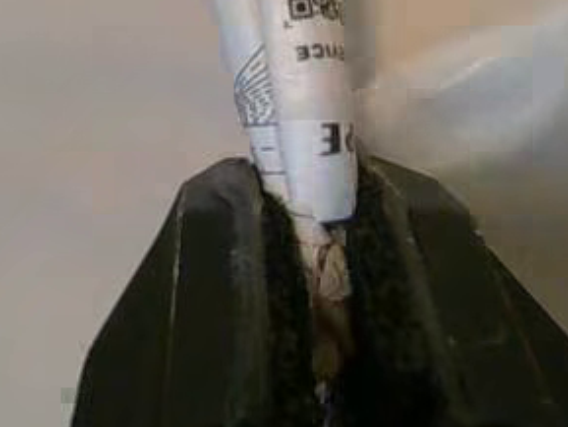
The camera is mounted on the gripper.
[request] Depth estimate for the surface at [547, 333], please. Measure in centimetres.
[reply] 7.1cm
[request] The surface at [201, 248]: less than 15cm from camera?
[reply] yes
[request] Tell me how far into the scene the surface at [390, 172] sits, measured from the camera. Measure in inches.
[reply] 3.4in
